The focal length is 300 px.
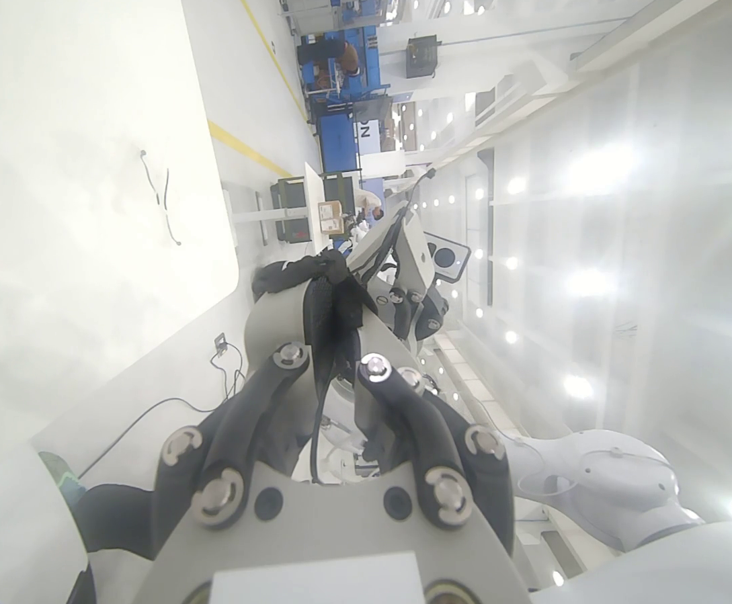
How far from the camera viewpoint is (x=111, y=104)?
11.19 inches

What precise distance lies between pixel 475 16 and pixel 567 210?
123.42 inches

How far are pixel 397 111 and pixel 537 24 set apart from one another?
99.74 inches

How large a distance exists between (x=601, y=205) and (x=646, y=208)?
48.2cm

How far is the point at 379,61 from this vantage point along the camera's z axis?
478.4 centimetres

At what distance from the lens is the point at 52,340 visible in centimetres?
21.7

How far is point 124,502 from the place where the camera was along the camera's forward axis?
28.58 inches

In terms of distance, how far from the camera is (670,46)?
3.392m

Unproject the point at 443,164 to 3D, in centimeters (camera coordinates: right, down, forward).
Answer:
(165.5, -303.6, 665.1)

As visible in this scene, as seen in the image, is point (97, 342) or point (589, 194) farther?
point (589, 194)

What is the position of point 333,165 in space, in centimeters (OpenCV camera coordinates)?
(-65.4, -263.4, 561.2)

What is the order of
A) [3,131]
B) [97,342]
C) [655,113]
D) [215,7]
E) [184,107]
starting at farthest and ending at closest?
[655,113] → [215,7] → [184,107] → [97,342] → [3,131]

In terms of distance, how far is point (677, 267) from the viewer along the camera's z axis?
3431mm

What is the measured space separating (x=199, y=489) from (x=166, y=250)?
0.386 metres

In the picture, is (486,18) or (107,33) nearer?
(107,33)

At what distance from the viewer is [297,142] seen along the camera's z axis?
164.85 inches

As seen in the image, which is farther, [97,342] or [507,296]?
[507,296]

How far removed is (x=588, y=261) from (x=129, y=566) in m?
5.133

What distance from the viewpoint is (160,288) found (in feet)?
1.135

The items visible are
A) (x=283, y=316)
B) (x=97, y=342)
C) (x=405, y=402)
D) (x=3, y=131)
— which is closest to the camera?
(x=405, y=402)

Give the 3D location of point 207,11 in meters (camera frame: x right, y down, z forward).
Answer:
(-1.087, -1.982, 1.869)

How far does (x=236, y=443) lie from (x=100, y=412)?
1.269 m

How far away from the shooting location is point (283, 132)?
3513mm
